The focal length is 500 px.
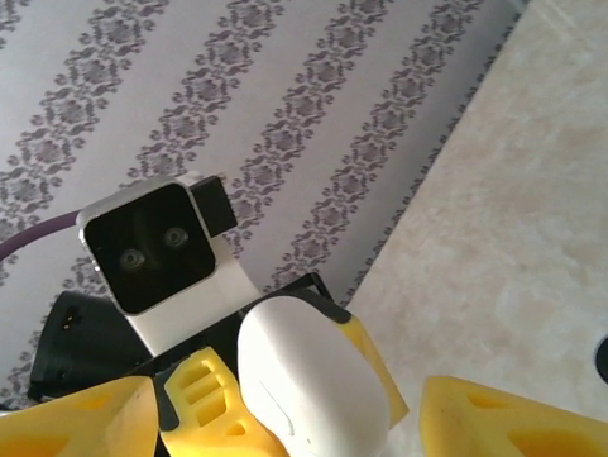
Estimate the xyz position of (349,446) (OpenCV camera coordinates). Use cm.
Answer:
(0.9, 4.4, 10.2)

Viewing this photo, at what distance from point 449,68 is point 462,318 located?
43.6 centimetres

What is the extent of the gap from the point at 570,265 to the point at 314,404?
476 millimetres

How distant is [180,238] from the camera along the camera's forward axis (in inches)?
7.41

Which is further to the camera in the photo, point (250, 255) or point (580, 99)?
point (250, 255)

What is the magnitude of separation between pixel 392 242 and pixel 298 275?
0.525 feet

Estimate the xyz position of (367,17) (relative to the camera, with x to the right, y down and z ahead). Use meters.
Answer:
(0.095, -0.318, 0.741)

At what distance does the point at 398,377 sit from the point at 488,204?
0.242 m

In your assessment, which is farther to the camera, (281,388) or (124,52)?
(124,52)

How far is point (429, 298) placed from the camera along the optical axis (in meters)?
0.638

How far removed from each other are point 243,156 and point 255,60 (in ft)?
0.453

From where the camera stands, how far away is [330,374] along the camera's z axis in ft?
0.350

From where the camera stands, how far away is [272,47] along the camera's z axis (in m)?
0.702

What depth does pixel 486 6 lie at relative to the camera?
0.809 metres

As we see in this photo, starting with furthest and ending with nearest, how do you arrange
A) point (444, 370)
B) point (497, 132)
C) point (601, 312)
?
point (497, 132)
point (444, 370)
point (601, 312)

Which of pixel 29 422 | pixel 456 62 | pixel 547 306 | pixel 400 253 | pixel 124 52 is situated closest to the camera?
pixel 29 422

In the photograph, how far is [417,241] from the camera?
709mm

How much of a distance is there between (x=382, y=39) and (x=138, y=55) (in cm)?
36.5

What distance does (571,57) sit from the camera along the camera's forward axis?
0.632m

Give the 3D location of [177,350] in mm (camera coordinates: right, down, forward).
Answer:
(-48, 46, 189)

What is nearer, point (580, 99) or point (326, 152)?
point (580, 99)

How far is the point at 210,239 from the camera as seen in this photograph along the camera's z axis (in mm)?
194

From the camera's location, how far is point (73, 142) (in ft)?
2.096
